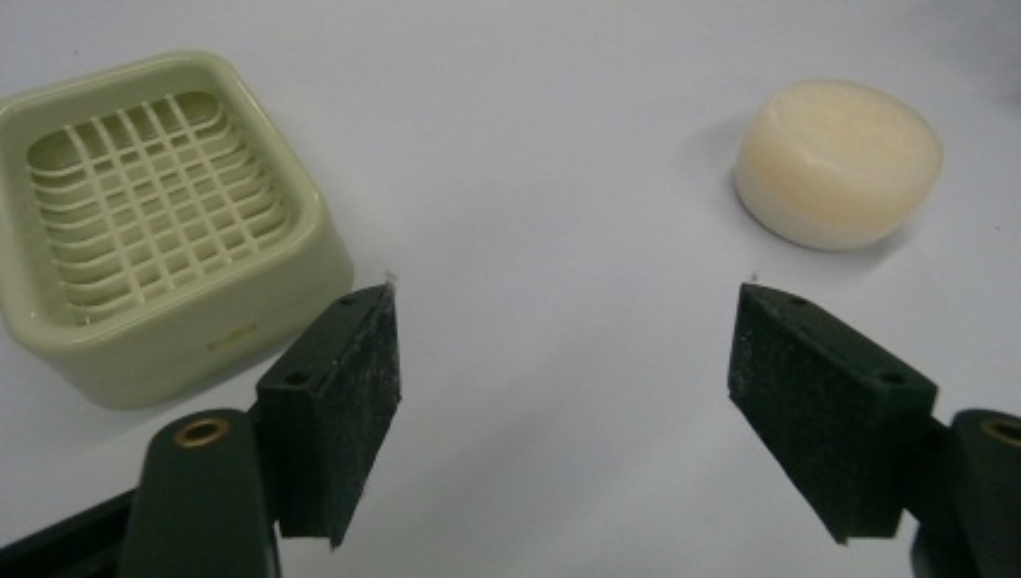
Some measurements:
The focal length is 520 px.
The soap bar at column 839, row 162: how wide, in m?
0.06 metres
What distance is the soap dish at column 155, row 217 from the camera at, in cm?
17 centimetres
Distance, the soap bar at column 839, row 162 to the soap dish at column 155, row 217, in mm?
232 millimetres
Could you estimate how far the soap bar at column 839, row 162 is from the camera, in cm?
18 centimetres
